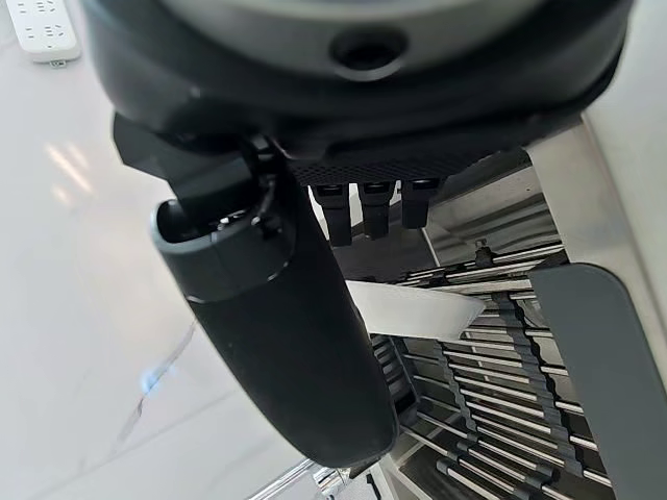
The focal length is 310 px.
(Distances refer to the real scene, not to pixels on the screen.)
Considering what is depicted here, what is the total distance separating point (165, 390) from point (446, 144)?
0.54m

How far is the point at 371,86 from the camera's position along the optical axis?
0.05m

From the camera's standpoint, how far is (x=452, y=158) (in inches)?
3.27

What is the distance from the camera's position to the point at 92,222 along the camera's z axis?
0.47 meters

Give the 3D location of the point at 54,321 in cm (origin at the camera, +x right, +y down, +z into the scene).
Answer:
(-38.1, 8.1, 43.6)

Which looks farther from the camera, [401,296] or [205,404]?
[205,404]

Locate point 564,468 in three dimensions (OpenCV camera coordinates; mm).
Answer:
(184, 162, 247)

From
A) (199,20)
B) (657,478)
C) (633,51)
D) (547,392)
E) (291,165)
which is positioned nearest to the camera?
(199,20)

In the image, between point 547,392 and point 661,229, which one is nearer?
point 661,229

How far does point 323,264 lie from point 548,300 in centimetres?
13.1

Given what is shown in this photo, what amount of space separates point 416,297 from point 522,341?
0.10m

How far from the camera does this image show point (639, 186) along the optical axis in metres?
0.11

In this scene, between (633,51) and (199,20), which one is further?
(633,51)

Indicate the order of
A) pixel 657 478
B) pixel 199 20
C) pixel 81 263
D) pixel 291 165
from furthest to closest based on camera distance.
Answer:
pixel 81 263
pixel 657 478
pixel 291 165
pixel 199 20

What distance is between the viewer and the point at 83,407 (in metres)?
0.44

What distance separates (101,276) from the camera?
0.46m

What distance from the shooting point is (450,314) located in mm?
196

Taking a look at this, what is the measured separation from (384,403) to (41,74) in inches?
26.09

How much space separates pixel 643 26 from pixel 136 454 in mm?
623

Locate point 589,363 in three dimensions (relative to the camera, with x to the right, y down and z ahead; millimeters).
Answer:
(113, 44, 138)

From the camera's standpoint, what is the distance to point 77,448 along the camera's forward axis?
42.9 centimetres

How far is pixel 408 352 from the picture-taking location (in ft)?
1.36
